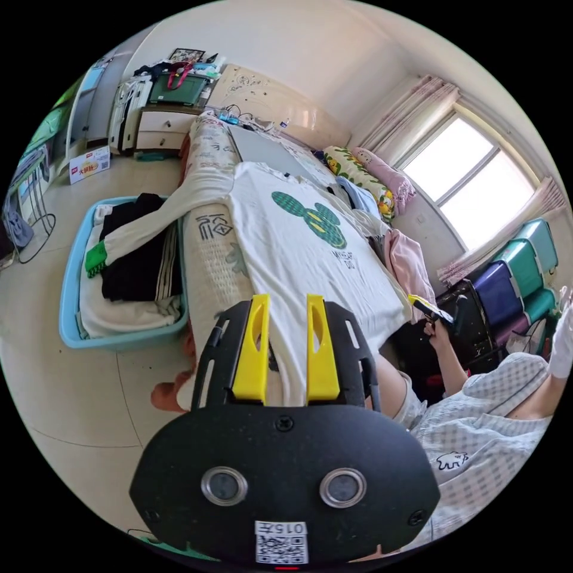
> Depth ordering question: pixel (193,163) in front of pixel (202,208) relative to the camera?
No.
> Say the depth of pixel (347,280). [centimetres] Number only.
36.2
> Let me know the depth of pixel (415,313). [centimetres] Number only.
51.3
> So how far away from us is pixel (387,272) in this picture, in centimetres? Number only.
53.0
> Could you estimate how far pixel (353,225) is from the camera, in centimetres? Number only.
60.5
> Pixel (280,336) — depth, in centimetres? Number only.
21.5
